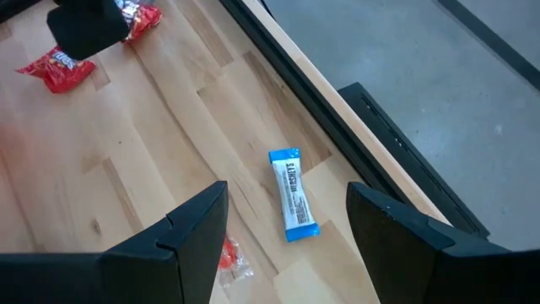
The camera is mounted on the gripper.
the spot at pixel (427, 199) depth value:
27.8 centimetres
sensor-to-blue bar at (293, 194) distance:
28.1 centimetres
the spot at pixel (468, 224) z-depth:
56.8 centimetres
